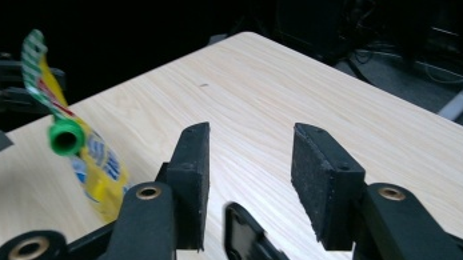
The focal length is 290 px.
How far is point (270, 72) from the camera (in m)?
0.548
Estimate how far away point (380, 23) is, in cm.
175.7
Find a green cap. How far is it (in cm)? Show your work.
Location: (67, 135)
Endpoints: (66, 119), (66, 155)
Span in the image = 155 - 119 = 36 px
Real span: about 2.2 cm
Depth = focal length * real span / span in the image = 290 * 2.2 / 36 = 17.7 cm
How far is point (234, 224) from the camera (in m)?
0.171
